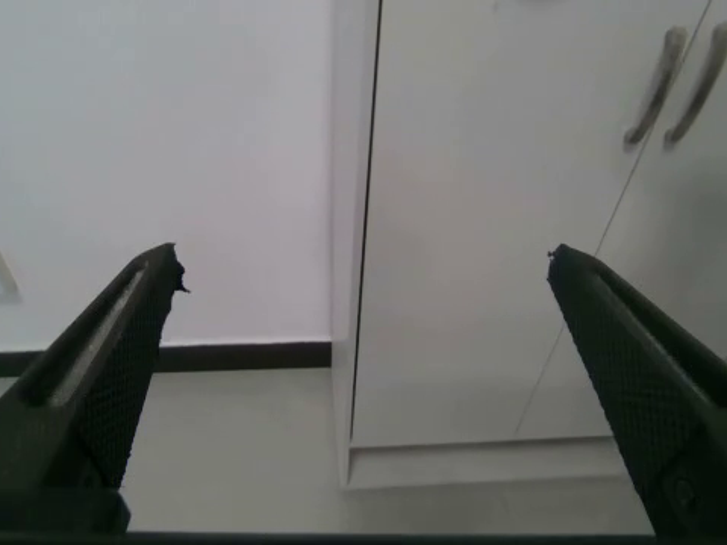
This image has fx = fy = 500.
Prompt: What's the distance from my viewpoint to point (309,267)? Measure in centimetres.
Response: 89.0 cm

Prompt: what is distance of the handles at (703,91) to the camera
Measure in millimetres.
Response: 458 mm

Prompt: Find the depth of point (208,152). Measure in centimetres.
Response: 73.3 cm

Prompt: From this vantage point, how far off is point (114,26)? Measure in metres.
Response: 0.616 m

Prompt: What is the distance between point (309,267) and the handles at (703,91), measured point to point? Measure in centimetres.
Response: 60.7 cm

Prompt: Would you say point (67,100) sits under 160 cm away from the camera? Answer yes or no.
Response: Yes

